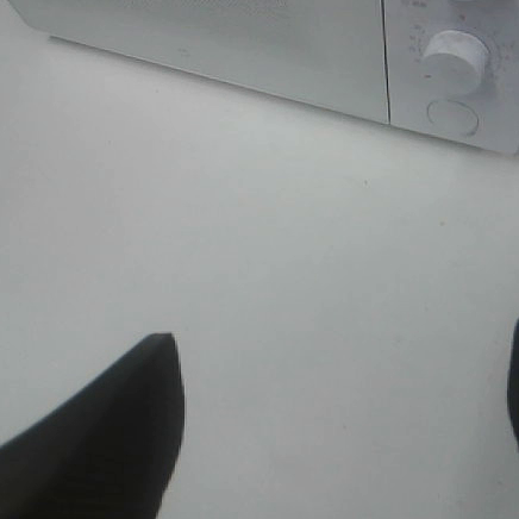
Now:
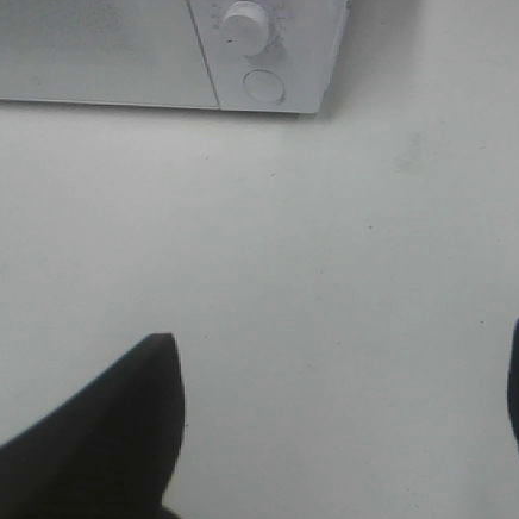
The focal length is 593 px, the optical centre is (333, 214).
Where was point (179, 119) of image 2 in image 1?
[339, 128]
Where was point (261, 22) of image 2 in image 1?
[477, 65]
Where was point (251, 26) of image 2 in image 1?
[463, 69]
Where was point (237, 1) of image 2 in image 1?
[450, 30]
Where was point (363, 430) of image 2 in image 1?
out of view
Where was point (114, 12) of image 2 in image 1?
[288, 9]
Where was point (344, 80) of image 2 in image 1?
out of view
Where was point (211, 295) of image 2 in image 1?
[358, 389]
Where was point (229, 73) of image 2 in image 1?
[412, 96]
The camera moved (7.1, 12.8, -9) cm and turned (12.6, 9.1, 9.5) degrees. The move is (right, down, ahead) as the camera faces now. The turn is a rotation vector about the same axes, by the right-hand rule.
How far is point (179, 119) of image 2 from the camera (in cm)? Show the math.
In image 1: (339, 128)
Lens distortion: small
With the camera's turn undone = (339, 128) rotated by (-12.6, -9.1, -9.5) degrees = (241, 267)
Shift in y = 267 - 119 = 148 px
Pixels from centre = 267 - 214 = 53 px
Depth = (focal length * move down - pixels from centre * move ahead) / shift = (593 * 12.8 - 53 * (-9)) / 148 = (7590.4 - (-477)) / 148 = 8067.4 / 148 = 54.5 cm
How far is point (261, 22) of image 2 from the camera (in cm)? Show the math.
In image 1: (477, 65)
Lens distortion: small
With the camera's turn undone = (477, 65) rotated by (-12.6, -9.1, -9.5) degrees = (363, 187)
Shift in y = 187 - 22 = 165 px
Pixels from centre = 187 - 214 = -27 px
Depth = (focal length * move down - pixels from centre * move ahead) / shift = (593 * 12.8 - (-27) * (-9)) / 165 = (7590.4 - 243) / 165 = 7347.4 / 165 = 44.5 cm
